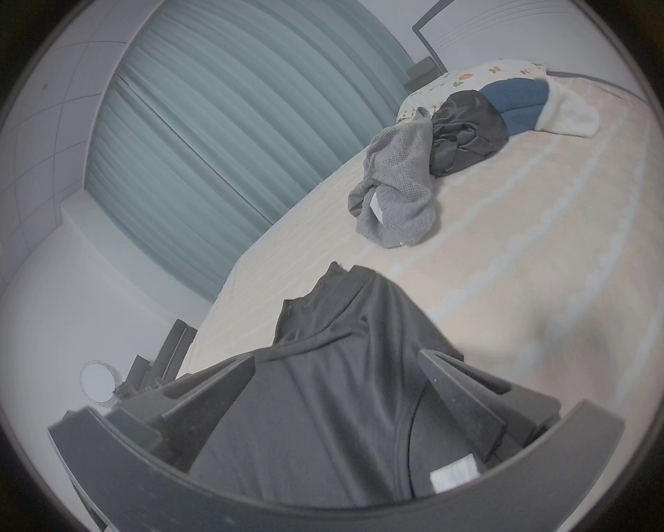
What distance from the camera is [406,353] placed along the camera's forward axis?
13.9cm

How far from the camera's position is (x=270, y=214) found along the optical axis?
60.01 inches

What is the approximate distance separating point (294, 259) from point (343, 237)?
0.176 m

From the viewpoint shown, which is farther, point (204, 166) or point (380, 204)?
point (204, 166)

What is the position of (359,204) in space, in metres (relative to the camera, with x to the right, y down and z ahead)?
(0.059, -0.125, 0.352)

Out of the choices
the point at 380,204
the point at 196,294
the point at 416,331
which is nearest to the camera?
the point at 416,331

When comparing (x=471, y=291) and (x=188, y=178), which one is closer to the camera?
(x=471, y=291)

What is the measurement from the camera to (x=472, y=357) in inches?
4.17

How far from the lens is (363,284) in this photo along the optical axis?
22.4 centimetres

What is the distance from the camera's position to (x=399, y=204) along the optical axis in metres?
0.213

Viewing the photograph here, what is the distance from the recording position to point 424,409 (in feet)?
0.331

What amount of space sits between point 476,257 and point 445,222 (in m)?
0.071

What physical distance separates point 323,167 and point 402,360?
1.437 meters

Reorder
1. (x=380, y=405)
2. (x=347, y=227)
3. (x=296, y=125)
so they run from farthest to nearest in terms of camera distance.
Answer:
(x=296, y=125), (x=347, y=227), (x=380, y=405)

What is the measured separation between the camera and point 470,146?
8.23 inches

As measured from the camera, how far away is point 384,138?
0.234m

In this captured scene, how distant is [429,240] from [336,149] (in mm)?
1312

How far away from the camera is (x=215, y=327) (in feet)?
2.098

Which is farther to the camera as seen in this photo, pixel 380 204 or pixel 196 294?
pixel 196 294

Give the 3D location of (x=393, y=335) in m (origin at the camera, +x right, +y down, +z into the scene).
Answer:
(0.059, 0.066, 0.158)

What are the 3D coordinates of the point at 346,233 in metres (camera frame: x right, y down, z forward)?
(0.032, -0.068, 0.374)

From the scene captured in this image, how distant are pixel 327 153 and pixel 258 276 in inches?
43.20

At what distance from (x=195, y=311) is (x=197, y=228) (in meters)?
1.188
